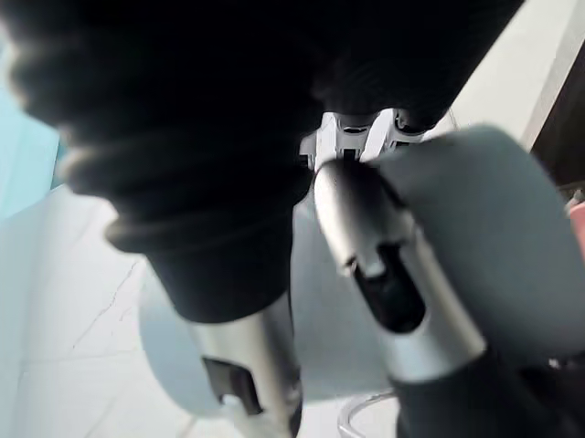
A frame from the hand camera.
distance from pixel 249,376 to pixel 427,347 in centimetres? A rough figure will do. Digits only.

4

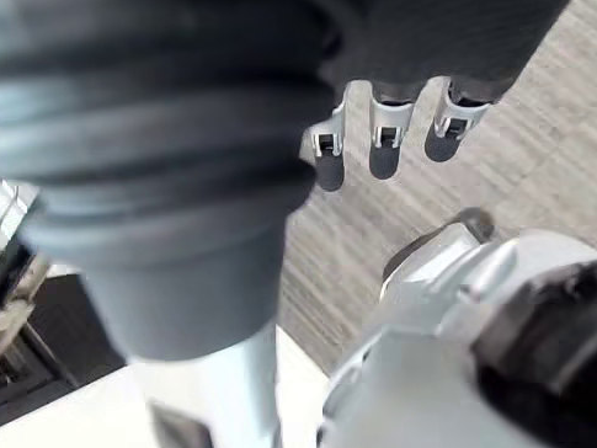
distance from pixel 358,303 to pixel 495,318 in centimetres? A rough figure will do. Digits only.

60

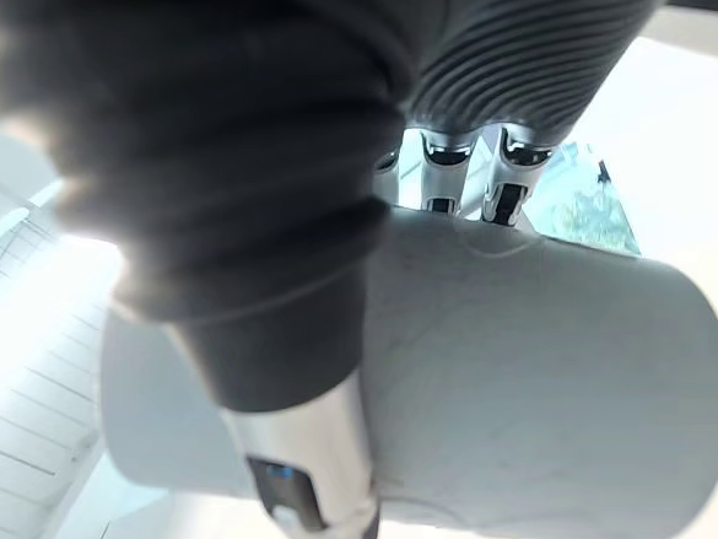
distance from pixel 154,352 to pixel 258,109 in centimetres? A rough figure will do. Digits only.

7

